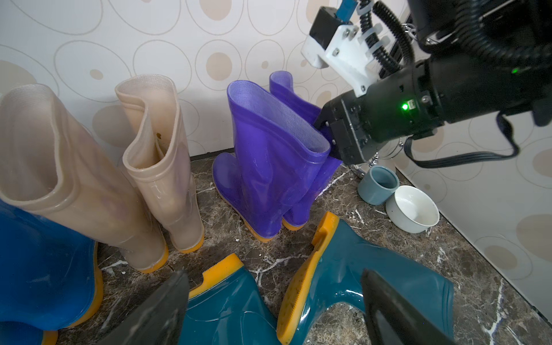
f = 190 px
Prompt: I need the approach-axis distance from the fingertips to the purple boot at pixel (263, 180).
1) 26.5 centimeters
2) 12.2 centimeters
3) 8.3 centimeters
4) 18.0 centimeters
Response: 4) 18.0 centimeters

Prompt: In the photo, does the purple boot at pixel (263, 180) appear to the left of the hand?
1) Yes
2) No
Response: 1) Yes

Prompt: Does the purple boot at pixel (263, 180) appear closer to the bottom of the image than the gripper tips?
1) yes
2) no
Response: 2) no

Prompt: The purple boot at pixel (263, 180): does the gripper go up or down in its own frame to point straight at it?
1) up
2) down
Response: 2) down

